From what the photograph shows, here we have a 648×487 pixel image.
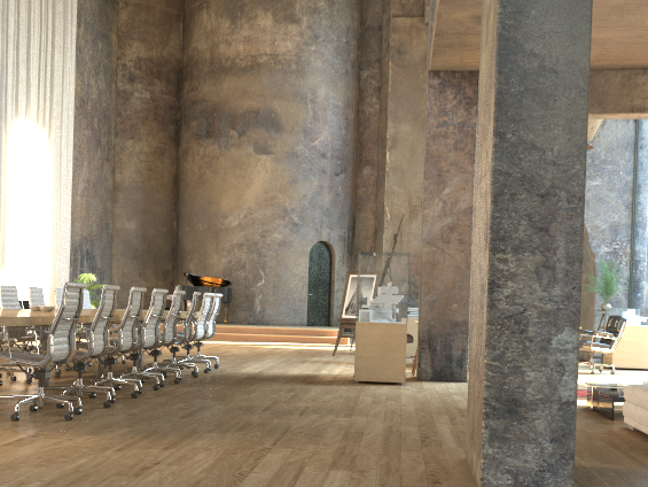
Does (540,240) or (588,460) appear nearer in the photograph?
(540,240)

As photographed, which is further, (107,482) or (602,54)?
(602,54)

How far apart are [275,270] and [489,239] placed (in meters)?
21.5

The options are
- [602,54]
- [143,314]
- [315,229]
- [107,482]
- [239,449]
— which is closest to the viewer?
[107,482]

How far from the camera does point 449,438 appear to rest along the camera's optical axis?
7097 mm

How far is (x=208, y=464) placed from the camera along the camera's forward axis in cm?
550

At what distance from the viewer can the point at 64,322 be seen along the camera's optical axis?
741 cm

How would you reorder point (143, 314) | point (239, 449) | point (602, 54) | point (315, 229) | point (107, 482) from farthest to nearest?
point (315, 229) → point (602, 54) → point (143, 314) → point (239, 449) → point (107, 482)

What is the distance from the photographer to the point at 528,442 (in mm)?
5018

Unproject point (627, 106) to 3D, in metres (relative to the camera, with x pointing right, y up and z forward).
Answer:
(3.64, 1.62, 12.72)

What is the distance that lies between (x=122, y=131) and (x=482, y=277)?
23.0 m

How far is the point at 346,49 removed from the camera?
27.8m

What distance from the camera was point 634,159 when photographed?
19046 millimetres

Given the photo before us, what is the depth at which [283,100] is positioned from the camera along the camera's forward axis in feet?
87.8

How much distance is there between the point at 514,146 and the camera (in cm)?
511

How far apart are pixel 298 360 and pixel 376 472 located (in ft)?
36.0

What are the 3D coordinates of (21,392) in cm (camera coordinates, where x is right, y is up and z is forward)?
(-285, -139, 922)

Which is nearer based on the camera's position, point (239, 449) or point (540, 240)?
point (540, 240)

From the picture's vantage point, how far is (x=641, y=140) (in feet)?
93.4

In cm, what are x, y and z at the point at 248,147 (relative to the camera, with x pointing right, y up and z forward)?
(-200, 249, 2667)

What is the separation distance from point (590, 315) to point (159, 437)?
14.1 m

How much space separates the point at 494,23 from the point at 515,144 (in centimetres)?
65

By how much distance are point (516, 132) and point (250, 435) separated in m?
2.87
